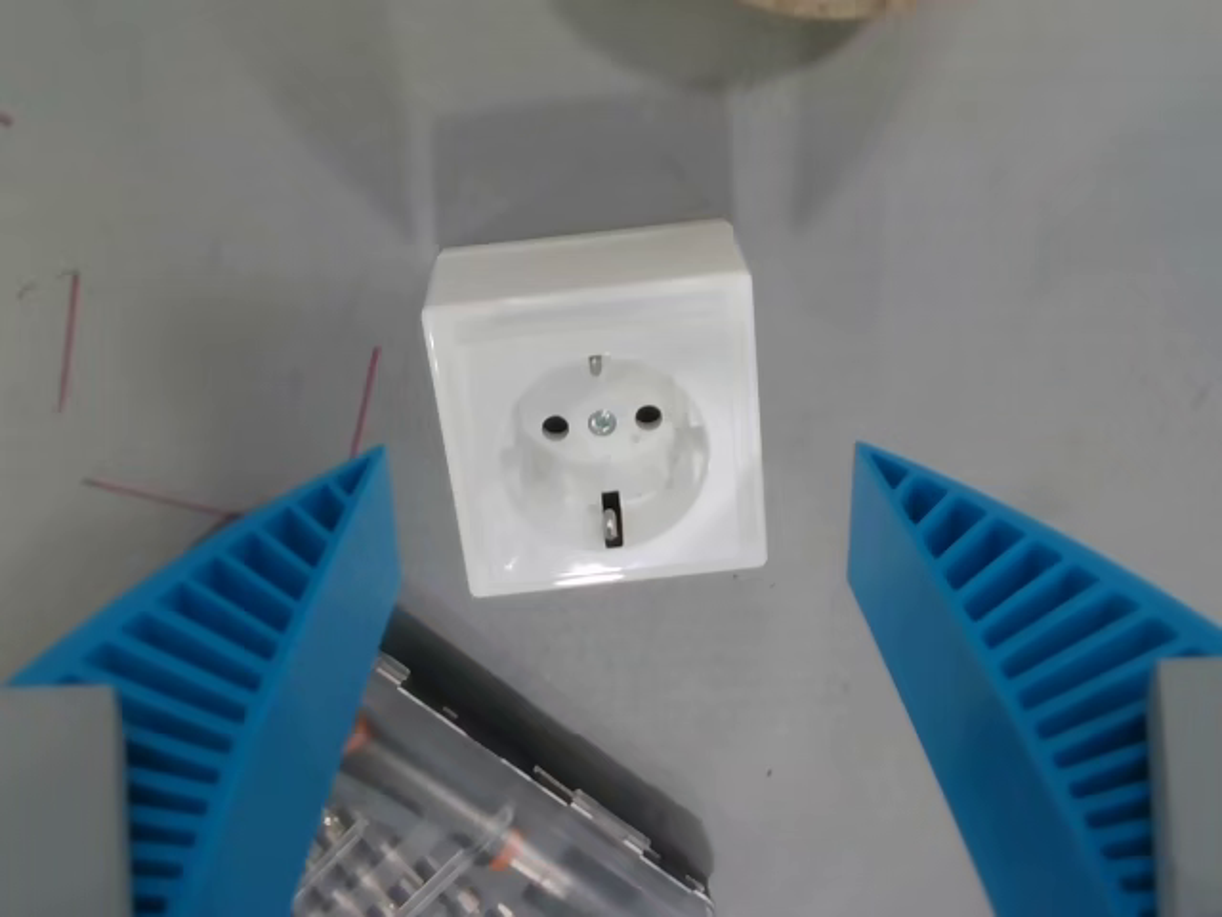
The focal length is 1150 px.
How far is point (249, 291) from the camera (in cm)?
25.6
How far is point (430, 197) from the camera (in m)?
0.25
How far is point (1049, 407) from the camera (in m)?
0.27
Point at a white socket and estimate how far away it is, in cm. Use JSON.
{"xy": [592, 358], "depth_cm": 21.5}
